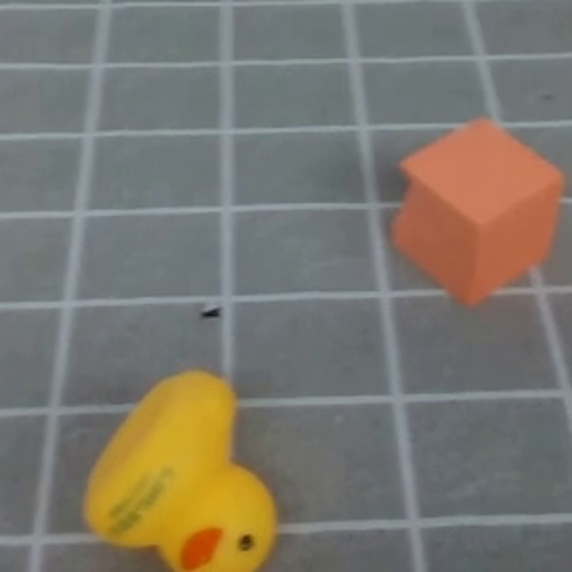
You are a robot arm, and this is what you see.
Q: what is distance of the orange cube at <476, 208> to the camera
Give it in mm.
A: Somewhere near 386 mm.
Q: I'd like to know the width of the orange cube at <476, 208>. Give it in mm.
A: Close to 56 mm.
